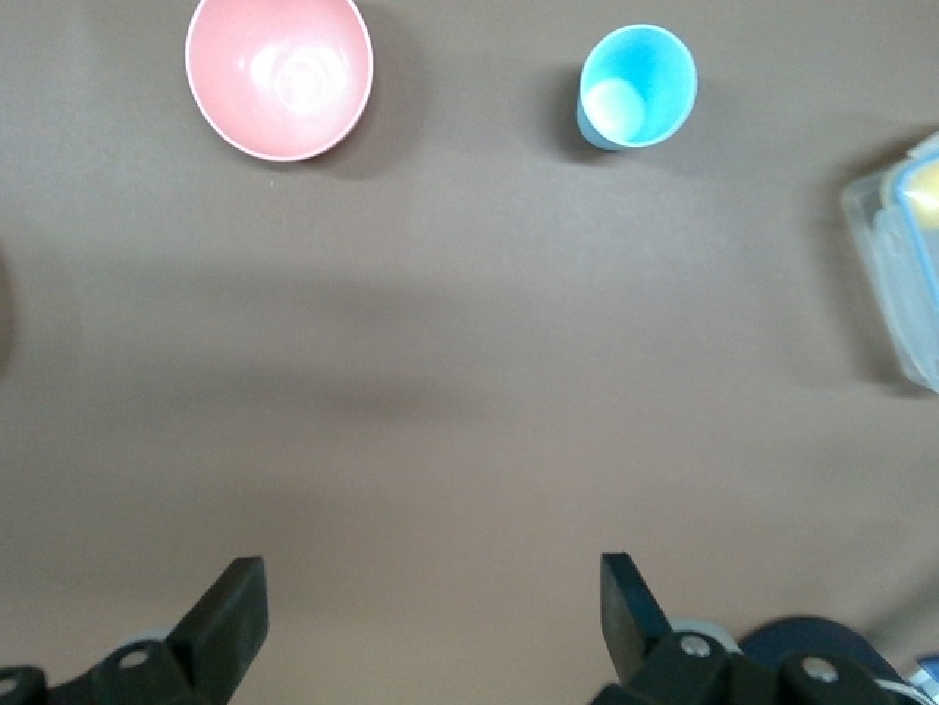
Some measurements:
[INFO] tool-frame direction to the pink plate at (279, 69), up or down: up
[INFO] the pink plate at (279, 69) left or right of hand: left
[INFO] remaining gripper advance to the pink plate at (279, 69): 31.5 cm
